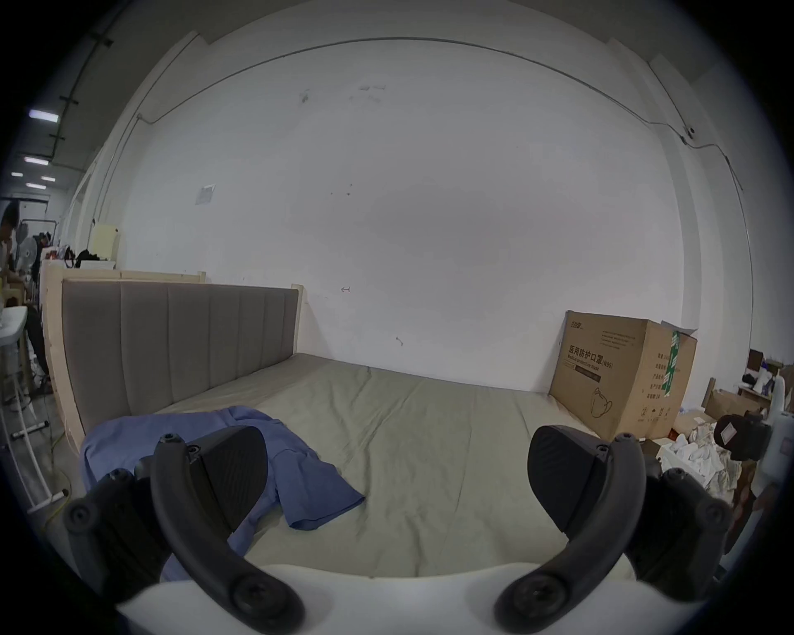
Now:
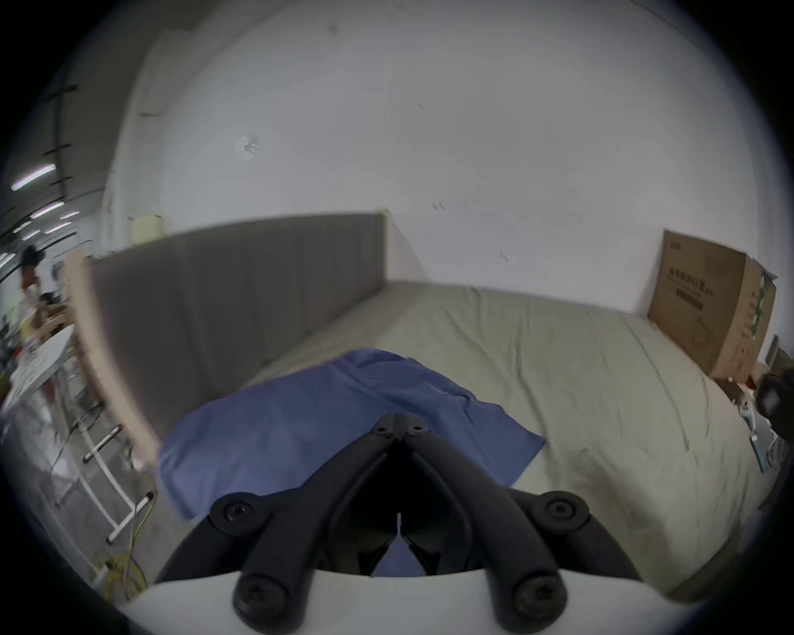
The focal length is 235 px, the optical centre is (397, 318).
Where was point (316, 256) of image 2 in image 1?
[226, 323]
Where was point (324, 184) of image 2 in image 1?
[258, 254]
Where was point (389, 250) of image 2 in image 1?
[301, 325]
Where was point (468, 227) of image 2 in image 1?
[370, 313]
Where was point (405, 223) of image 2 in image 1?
[317, 303]
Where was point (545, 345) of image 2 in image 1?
[408, 423]
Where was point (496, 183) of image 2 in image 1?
[400, 275]
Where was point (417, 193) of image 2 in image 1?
[331, 277]
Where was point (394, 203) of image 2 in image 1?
[310, 282]
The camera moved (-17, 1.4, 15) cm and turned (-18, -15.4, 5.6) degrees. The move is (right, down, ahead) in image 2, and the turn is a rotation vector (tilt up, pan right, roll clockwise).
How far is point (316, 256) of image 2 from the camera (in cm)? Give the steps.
Match in image 1: (226, 323)
Lens distortion: too large to triangulate
Depth ~ 65.5 cm
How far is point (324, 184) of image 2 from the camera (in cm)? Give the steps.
Match in image 1: (258, 254)
Lens distortion: too large to triangulate
Depth ~ 117.0 cm
